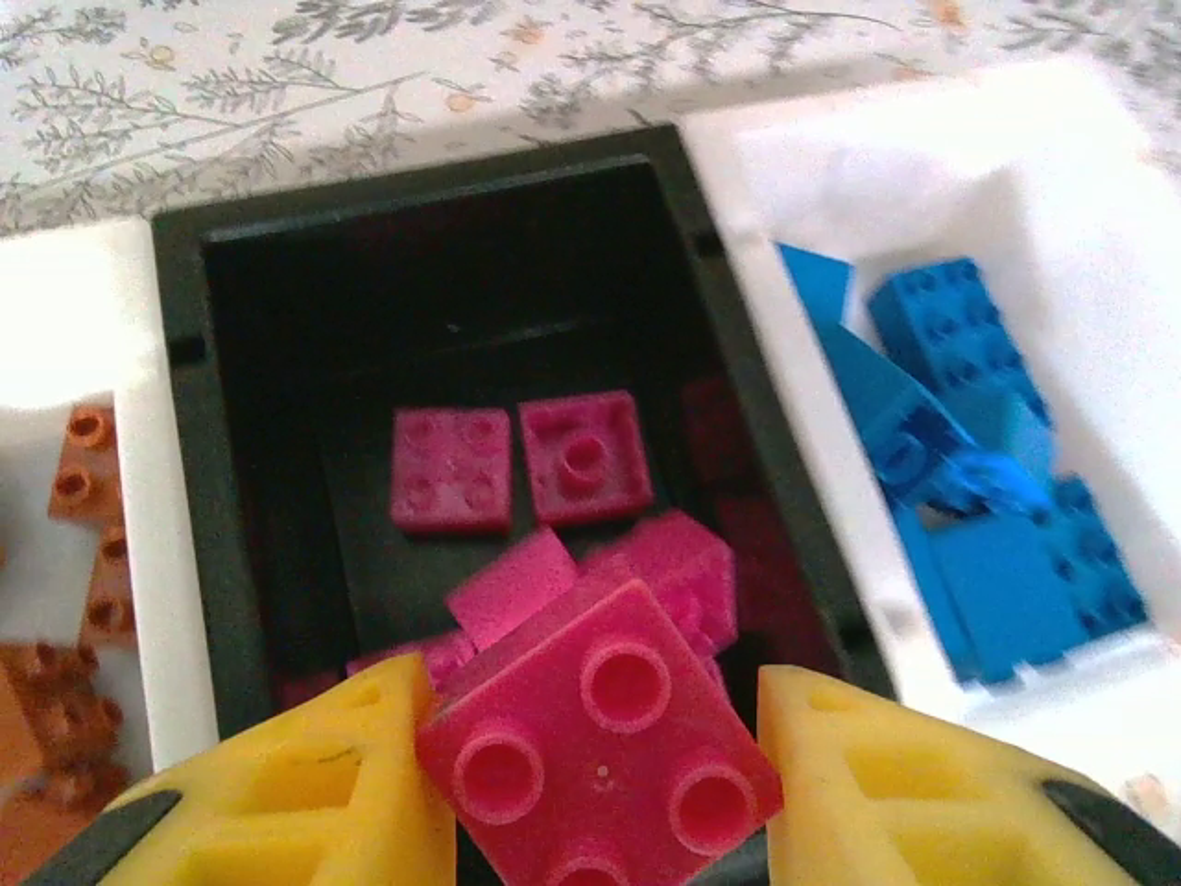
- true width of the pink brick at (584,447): 0.031 meters.
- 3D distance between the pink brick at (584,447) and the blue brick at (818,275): 0.087 meters.
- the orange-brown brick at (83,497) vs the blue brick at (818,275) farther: The blue brick.
